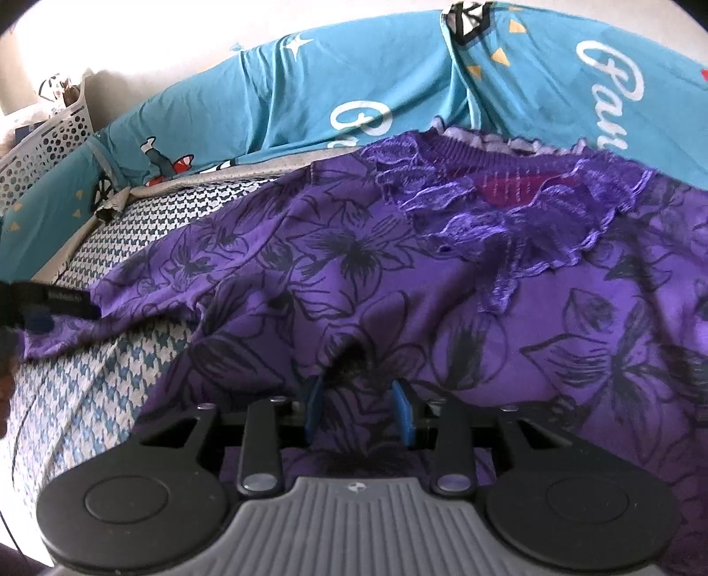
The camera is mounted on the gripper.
1. Camera-to-purple floral blouse at 398,288 range in cm? Number only.
20.8
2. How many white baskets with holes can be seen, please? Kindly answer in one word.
One
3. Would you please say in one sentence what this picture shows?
The picture shows a purple floral garment with a ruffled neckline laid out in front of a gripper, with blue cartoon-print fabric behind it.
4. Distance from the point at 318,526 to the purple floral blouse at 398,288 in cm? Number only.
17.2
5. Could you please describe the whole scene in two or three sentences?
A purple garment with a dark floral pattern and ruffled trim around the neckline is spread out on a patterned surface. Behind it is blue fabric with cartoon prints and white lettering, and a white basket with holes stands at the upper left. A black and grey gripper is visible at the bottom of the view.
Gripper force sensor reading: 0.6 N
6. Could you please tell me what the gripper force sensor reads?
The gripper force sensor reads 0.6 N.
7. What depth does the camera see the point at 491,307 at in cm? Number only.
18.6
